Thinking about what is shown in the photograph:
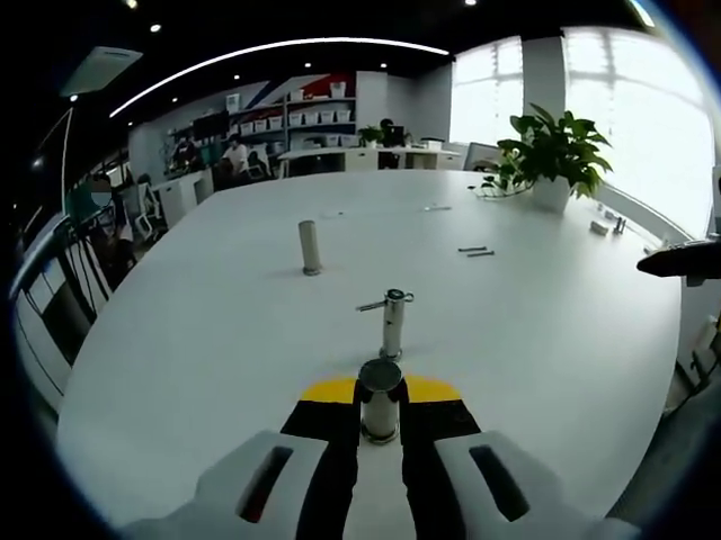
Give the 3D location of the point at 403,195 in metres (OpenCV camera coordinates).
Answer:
(0.075, -0.214, 0.617)

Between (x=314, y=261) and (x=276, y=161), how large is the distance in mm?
5062

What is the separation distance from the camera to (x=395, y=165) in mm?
3692

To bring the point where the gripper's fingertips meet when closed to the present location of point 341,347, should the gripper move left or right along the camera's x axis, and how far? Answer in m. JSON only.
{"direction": "left", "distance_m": 0.033}

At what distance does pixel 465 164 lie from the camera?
180.3cm

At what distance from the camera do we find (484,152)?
1717mm

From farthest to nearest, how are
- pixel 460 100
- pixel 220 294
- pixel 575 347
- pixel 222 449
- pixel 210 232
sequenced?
pixel 460 100, pixel 210 232, pixel 220 294, pixel 575 347, pixel 222 449

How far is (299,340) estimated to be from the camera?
19.9 centimetres

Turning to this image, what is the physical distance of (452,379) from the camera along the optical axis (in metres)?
0.166

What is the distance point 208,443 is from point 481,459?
0.174 metres

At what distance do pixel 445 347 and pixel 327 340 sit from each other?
104mm

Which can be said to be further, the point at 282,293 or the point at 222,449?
the point at 282,293

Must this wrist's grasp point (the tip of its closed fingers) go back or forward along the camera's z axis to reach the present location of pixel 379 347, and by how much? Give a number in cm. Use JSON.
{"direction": "forward", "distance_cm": 8.0}

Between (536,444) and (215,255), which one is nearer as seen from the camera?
(536,444)

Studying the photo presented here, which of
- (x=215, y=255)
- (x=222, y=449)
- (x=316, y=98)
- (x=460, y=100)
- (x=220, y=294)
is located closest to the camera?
(x=222, y=449)

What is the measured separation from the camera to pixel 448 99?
3310 mm

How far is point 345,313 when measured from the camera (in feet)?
0.756

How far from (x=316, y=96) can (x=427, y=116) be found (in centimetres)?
246.2

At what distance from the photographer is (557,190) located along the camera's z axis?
0.554 meters

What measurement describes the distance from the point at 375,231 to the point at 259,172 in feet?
13.881

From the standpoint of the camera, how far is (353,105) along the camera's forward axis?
414.7 cm

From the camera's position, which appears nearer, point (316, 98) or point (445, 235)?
point (445, 235)

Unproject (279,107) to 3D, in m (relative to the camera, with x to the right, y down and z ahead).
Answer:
(-2.006, -3.482, 3.769)

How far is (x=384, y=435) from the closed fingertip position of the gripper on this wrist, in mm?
44

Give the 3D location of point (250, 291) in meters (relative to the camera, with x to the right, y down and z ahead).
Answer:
(-0.150, 0.021, 0.256)

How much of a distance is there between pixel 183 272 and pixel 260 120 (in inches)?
203.04

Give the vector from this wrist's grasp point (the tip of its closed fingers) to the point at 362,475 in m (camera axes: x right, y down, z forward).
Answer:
(-0.012, 0.063, -0.010)
